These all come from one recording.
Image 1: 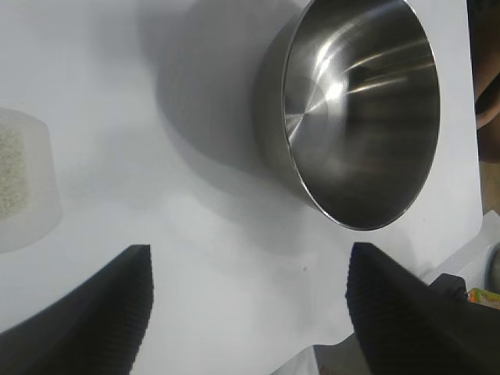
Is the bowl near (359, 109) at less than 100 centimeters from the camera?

Yes.

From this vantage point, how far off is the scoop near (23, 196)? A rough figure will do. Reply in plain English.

I'd estimate 28 centimeters.

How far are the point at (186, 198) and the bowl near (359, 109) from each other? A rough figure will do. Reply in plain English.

roughly 20 centimeters

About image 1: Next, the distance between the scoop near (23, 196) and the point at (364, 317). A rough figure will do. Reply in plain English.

The distance is about 25 centimeters.

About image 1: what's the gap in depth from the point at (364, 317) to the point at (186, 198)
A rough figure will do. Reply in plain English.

Something like 24 centimeters.

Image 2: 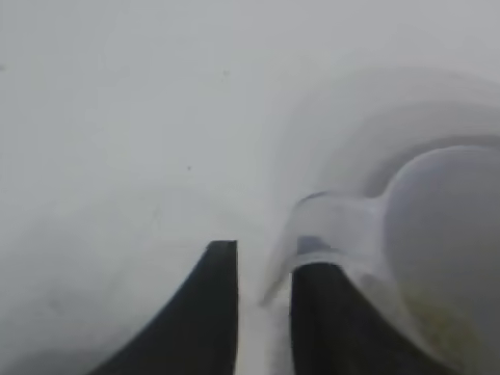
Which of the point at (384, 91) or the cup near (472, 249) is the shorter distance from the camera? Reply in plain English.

Looks like the cup near (472, 249).

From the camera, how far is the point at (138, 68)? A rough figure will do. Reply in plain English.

Looks like 27 centimeters.

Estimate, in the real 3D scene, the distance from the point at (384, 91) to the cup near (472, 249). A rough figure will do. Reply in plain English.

That's roughly 10 centimeters.

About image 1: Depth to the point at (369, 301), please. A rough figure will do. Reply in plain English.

Somewhere near 11 centimeters.

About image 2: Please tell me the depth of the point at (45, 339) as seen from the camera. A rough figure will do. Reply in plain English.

The camera is 18 centimeters from the point at (45, 339).

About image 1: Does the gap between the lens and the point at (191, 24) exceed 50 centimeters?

No.

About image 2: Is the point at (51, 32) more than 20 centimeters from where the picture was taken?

Yes.

